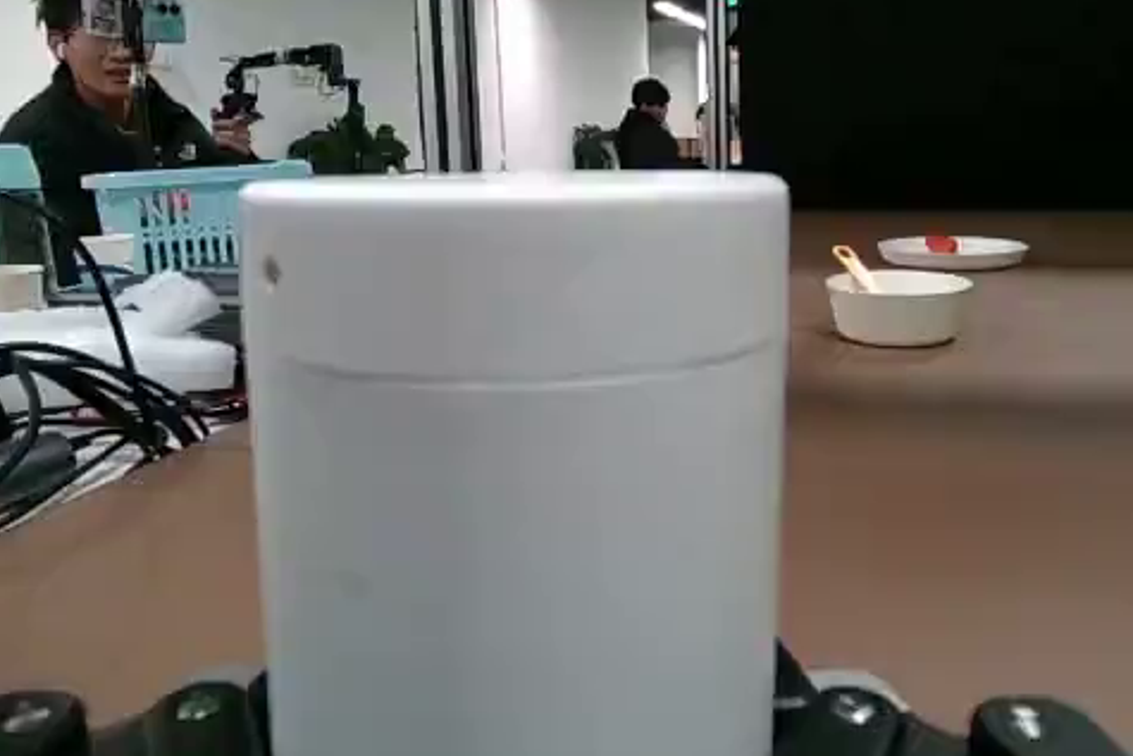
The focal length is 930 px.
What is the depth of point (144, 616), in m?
0.368
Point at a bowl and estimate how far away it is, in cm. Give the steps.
Pixel: (917, 311)
Opposite edges: (833, 308), (962, 308)
Size in pixels = 962 - 833 = 129 px
Actual size ~ 10.2 cm
Distance from the camera = focal length * actual size / size in pixels = 930 * 10.2 / 129 = 73.5 cm
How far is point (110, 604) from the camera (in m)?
0.380
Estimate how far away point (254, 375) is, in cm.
9.0
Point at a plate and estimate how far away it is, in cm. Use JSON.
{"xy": [974, 256], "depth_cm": 111.4}
